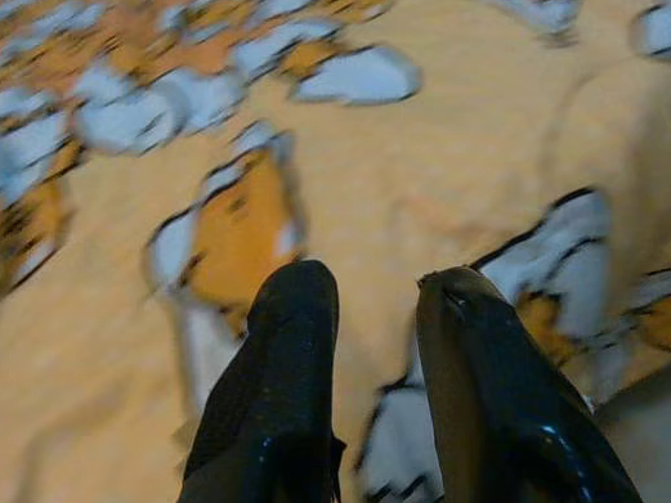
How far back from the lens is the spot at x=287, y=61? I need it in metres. 0.557 metres.
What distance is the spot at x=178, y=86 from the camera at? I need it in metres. 0.551 metres.
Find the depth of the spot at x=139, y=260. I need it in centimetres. 37.4 centimetres.
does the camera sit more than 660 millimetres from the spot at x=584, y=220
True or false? False.
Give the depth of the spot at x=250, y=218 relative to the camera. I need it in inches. 14.9 inches.
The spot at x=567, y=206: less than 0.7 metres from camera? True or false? True.
